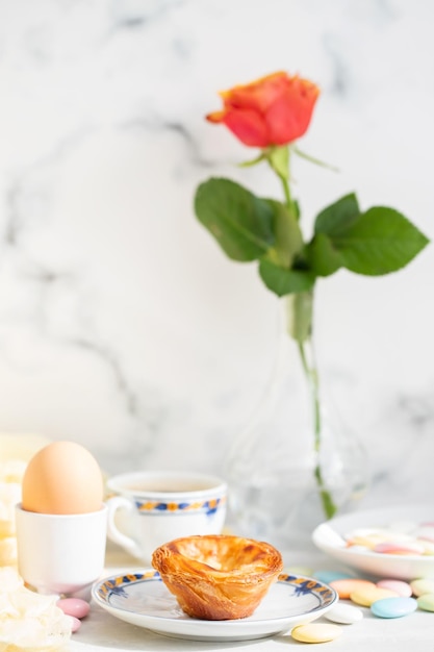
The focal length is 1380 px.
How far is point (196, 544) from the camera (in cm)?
77.0
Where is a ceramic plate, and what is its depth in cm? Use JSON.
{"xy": [173, 622], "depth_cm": 70.2}
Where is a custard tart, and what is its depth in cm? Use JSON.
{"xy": [218, 574], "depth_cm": 71.1}
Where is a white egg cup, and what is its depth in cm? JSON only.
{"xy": [60, 550], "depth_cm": 76.5}
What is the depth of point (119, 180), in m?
0.976
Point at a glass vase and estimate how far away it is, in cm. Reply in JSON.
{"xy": [292, 447], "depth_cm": 92.2}
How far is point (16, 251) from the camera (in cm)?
97.1
